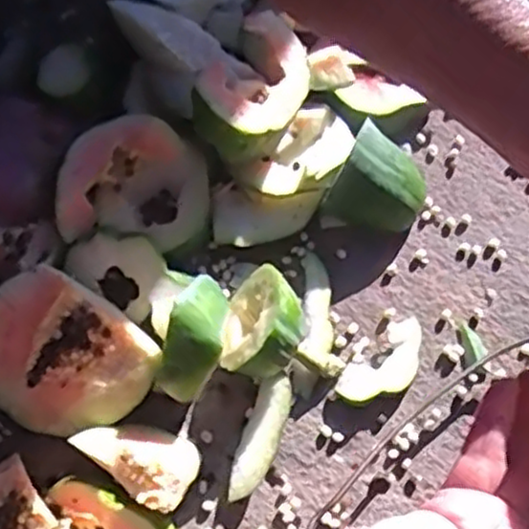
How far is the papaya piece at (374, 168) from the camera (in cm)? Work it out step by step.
Edge pixels: (370, 119), (324, 213)
Physical size: about 6.9 cm
Apparent size = sqrt((370 - 324)^2 + (213 - 119)^2) = 105 px
Focal length: about 740 px
Depth = focal length * physical size / apparent size = 740 * 6.9 / 105 = 48.6 cm
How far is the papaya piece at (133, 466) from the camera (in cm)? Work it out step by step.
Edge pixels: (74, 434), (182, 500)
Physical size: about 7.5 cm
Apparent size = sqrt((182 - 74)^2 + (500 - 434)^2) = 127 px
Depth = focal length * physical size / apparent size = 740 * 7.5 / 127 = 43.7 cm
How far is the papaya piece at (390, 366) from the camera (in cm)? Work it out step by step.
Edge pixels: (339, 398), (418, 321)
Physical size: about 7.0 cm
Apparent size = sqrt((418 - 339)^2 + (398 - 321)^2) = 110 px
Depth = focal length * physical size / apparent size = 740 * 7.0 / 110 = 47.1 cm
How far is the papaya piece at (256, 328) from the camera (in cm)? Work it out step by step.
Edge pixels: (261, 265), (261, 379)
Physical size: about 6.9 cm
Apparent size = 379 - 265 = 114 px
Depth = focal length * physical size / apparent size = 740 * 6.9 / 114 = 44.8 cm
